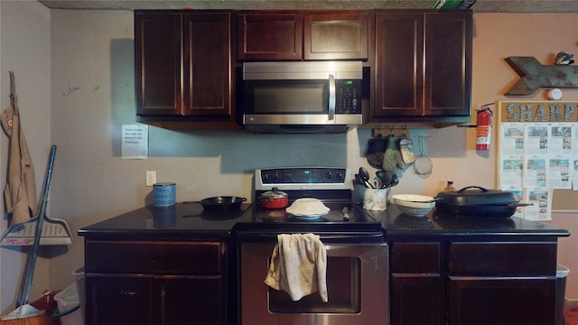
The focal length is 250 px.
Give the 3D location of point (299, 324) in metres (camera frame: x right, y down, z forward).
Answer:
(0.05, 0.80, 1.21)

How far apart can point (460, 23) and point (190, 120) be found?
1773 millimetres

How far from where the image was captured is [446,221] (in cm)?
137

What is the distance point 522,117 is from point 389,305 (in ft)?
5.71

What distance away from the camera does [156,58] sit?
152cm

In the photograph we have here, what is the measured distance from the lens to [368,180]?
170cm

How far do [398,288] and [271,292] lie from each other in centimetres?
63

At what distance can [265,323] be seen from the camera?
1.21 m

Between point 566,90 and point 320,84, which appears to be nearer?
point 320,84

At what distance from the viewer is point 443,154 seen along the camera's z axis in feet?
6.24

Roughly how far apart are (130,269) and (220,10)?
153cm

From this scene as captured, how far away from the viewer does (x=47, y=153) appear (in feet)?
6.15

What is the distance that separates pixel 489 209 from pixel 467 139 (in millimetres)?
668

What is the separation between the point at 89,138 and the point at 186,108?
0.98 m

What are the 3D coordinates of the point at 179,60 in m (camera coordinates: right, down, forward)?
(-0.68, -0.63, 1.52)

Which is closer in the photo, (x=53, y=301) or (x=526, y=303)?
(x=526, y=303)

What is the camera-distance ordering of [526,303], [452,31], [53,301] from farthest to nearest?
1. [53,301]
2. [452,31]
3. [526,303]

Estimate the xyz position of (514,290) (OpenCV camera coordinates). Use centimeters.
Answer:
(109, 62, 120)

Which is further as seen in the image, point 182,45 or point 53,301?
point 53,301

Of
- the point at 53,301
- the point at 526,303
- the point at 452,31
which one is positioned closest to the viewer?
the point at 526,303

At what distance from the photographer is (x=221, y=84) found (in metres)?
1.53

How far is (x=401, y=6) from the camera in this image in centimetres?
181

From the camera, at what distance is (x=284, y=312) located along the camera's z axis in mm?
1224
